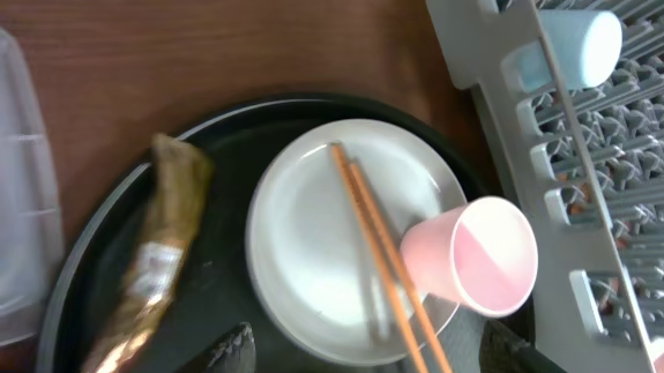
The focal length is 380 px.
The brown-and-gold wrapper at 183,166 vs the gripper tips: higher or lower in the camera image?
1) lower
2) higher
2) higher

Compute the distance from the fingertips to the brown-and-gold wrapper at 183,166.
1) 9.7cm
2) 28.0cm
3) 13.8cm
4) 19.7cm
4) 19.7cm

